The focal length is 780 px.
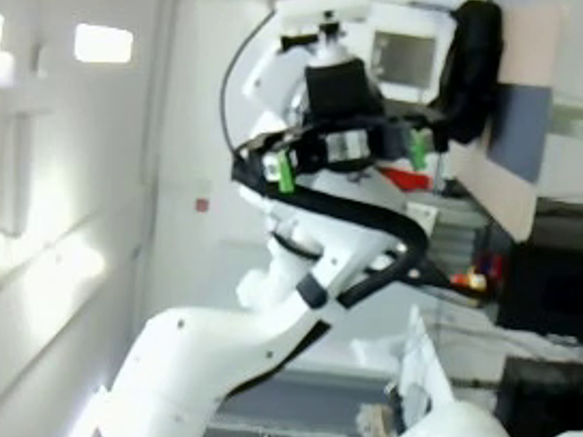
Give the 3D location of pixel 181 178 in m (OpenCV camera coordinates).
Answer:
(-0.842, -0.300, 5.953)

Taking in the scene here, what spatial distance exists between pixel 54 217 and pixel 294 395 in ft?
6.80

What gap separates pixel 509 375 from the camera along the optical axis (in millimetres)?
2863

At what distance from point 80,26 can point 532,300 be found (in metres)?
3.02

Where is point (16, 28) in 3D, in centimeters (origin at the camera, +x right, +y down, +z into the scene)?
(-124.2, -83.2, 331.2)

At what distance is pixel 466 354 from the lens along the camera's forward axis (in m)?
3.07

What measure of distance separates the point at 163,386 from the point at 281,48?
0.37 metres

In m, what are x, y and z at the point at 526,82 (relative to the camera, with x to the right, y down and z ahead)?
(0.609, -0.363, 1.994)

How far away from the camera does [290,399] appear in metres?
5.19

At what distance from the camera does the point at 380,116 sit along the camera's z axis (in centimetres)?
60.0

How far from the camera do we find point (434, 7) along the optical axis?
18.614ft

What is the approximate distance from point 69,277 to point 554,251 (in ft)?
9.89

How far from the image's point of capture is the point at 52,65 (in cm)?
378.3

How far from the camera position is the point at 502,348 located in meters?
3.09

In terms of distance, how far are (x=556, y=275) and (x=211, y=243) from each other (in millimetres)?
4366

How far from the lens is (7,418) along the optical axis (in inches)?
137.80

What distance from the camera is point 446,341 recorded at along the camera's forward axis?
3.07 meters
